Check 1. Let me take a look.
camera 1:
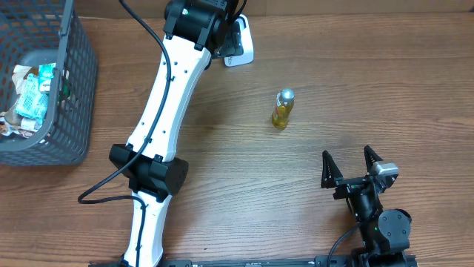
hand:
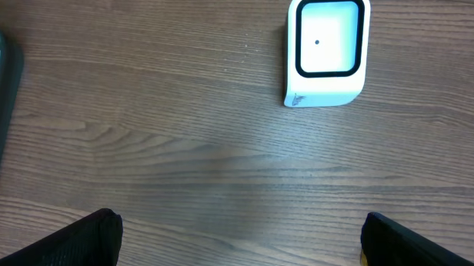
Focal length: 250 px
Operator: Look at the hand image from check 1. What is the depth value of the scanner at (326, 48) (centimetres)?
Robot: 27.4 cm
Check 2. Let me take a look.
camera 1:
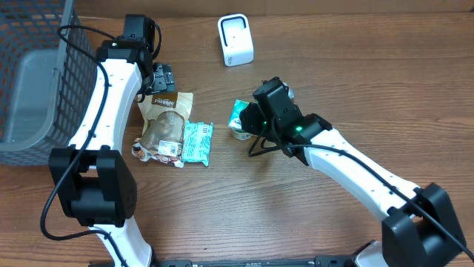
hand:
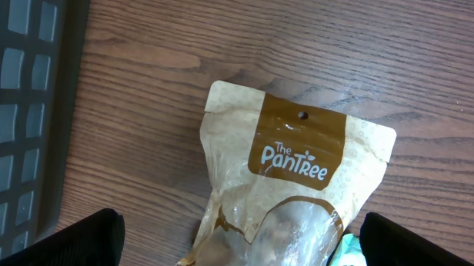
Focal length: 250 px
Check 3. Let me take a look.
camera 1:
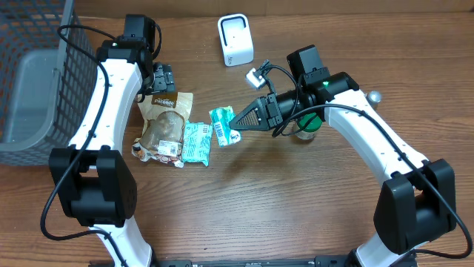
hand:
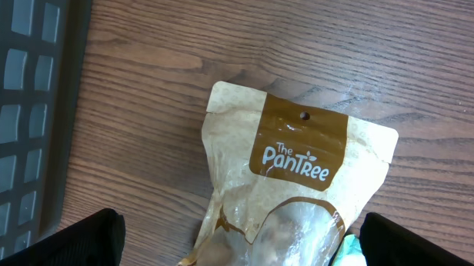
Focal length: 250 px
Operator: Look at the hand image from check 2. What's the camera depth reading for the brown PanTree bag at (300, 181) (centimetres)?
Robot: 18.5 cm
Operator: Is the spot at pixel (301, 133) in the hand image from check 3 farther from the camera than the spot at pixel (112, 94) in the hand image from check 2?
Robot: no
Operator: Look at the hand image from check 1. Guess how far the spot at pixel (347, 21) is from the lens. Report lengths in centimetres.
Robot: 26.6 cm
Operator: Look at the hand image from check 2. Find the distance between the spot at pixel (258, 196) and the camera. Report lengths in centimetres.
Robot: 18.0 cm
